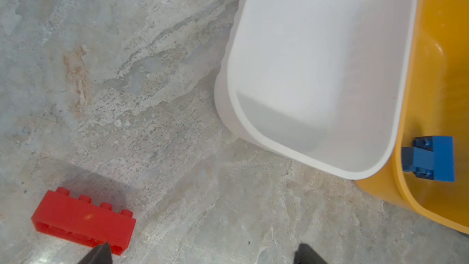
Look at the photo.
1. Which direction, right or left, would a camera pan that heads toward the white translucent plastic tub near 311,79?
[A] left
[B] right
[B] right
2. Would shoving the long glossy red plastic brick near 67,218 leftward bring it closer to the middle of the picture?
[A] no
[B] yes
[A] no
